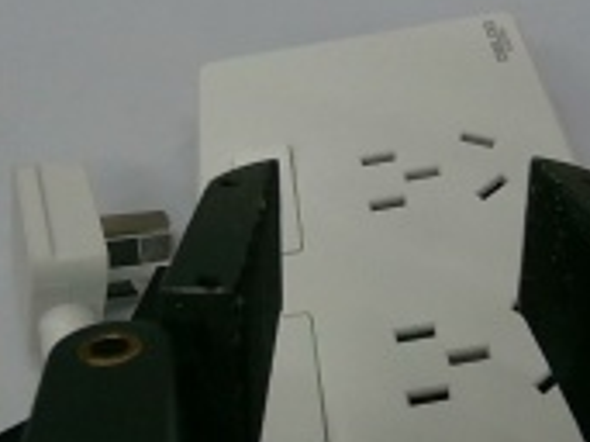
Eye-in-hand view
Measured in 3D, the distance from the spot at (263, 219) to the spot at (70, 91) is 0.162 meters.
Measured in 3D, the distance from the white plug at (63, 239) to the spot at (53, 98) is 0.090 meters.
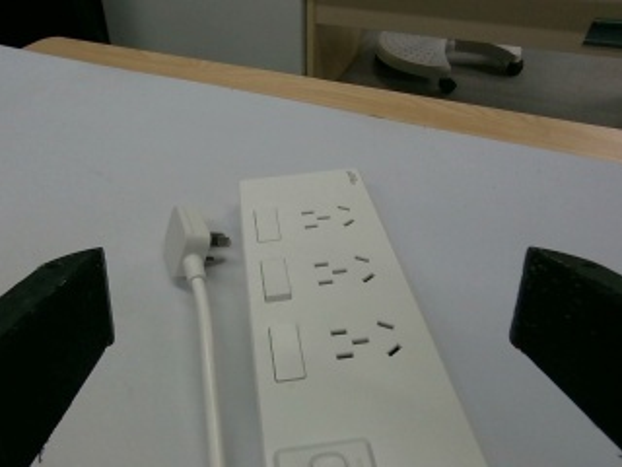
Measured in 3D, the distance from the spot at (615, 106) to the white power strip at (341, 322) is 1.883 meters.
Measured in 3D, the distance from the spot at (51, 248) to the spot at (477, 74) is 1.923 meters.
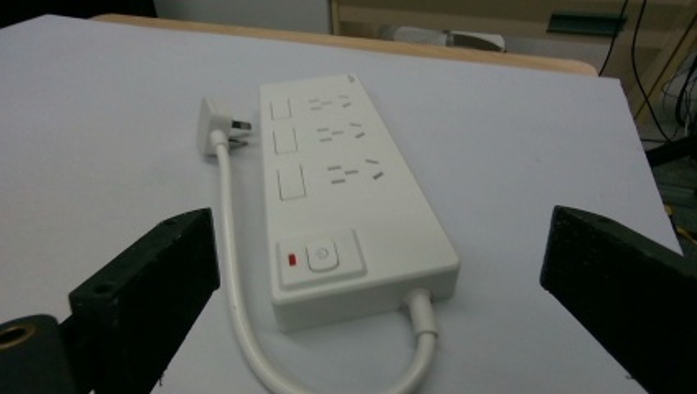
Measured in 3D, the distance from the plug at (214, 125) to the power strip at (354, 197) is 0.122 meters.
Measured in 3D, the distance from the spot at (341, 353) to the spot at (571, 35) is 1.495 meters.
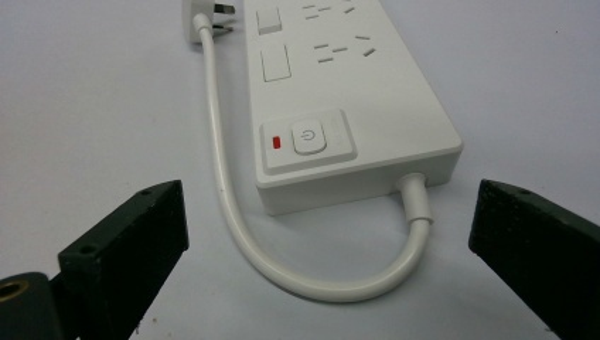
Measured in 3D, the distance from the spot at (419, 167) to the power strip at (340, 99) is 0.047 meters.
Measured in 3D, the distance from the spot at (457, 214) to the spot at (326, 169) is 0.061 meters.
